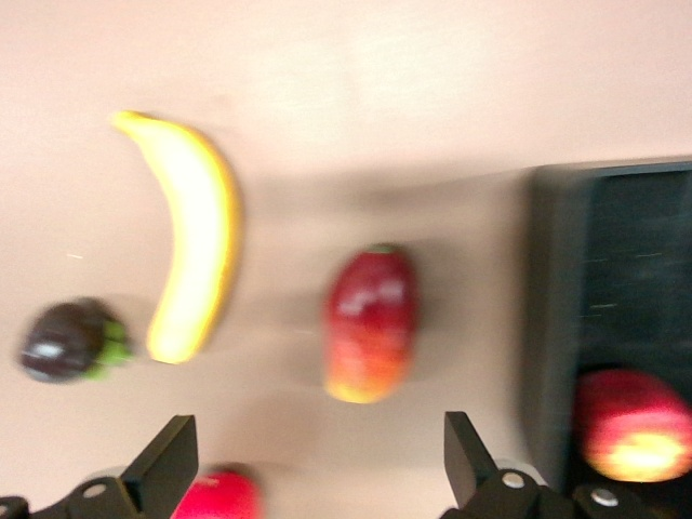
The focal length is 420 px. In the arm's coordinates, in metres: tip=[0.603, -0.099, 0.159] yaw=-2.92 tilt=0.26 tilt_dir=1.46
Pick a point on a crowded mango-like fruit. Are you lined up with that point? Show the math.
Crowded mango-like fruit: at (370, 322)
Going straight down, the gripper lands at: (347, 304)
Gap right in the picture ≈ 0.015 m
Gap up in the picture ≈ -0.012 m
Picture right, in the arm's axes = (cos(yaw), sin(yaw)) = (cos(-2.92), sin(-2.92)) = (-0.976, -0.220)
Picture up, in the arm's axes = (-sin(yaw), cos(yaw)) = (0.220, -0.976)
Move = gap right × picture right + gap up × picture up = 0.015 × (-0.976, -0.220) + (-0.012) × (0.220, -0.976) = (-0.017, 0.008) m
Target = tip + move = (0.603, -0.099) + (-0.017, 0.008) = (0.586, -0.091) m
Length of the move = √((-0.017)² + 0.008²) = 0.019 m
Lined up (within 0.02 m)? 0.019 < 0.02, so yes
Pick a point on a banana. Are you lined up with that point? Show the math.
Banana: at (196, 231)
Going straight down, the gripper lands at: (347, 304)
Gap right in the picture ≈ -0.105 m
Gap up in the picture ≈ 0.042 m
Picture right, in the arm's axes = (cos(yaw), sin(yaw)) = (cos(-2.92), sin(-2.92)) = (-0.976, -0.220)
Picture up, in the arm's axes = (-sin(yaw), cos(yaw)) = (0.220, -0.976)
Move = gap right × picture right + gap up × picture up = -0.105 × (-0.976, -0.220) + 0.042 × (0.220, -0.976) = (0.112, -0.018) m
Target = tip + move = (0.603, -0.099) + (0.112, -0.018) = (0.715, -0.117) m
Length of the move = √(0.112² + (-0.018)²) = 0.113 m
Lined up (within 0.02 m)? 0.113 ≥ 0.02, so no
